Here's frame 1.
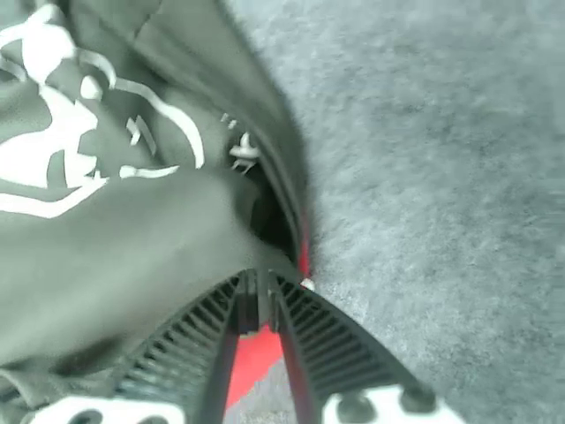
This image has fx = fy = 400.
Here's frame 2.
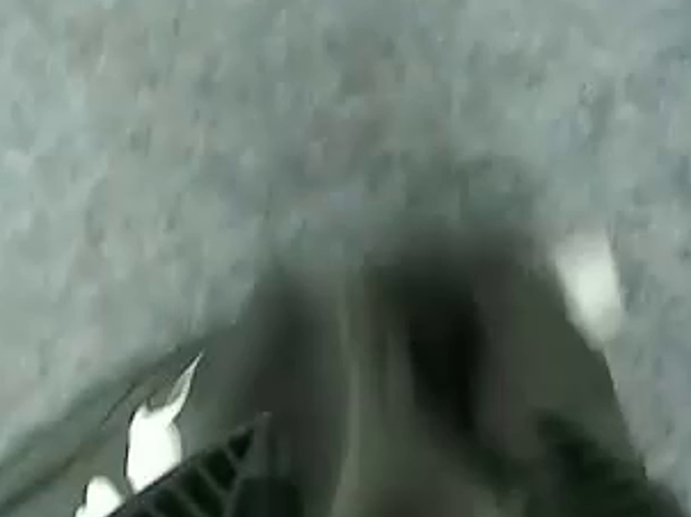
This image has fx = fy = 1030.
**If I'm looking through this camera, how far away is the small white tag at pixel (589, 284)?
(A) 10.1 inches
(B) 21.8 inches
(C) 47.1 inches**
A

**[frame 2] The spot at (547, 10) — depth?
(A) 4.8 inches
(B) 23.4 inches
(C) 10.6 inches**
C

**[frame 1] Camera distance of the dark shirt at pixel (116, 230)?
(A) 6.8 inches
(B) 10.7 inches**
A

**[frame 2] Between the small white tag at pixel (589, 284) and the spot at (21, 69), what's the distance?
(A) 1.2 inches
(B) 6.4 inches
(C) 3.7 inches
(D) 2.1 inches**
B

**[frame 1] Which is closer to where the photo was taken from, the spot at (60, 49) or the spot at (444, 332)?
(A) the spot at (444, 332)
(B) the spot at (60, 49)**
B

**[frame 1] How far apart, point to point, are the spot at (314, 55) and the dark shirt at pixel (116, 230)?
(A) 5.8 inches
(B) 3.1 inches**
A

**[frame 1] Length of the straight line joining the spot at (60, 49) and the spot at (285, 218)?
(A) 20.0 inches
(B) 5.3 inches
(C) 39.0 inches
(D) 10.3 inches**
B

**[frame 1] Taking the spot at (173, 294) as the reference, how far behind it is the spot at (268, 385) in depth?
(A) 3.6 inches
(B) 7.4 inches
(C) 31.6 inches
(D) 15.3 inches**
A

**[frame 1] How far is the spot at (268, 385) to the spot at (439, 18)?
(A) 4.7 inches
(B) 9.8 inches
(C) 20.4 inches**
B

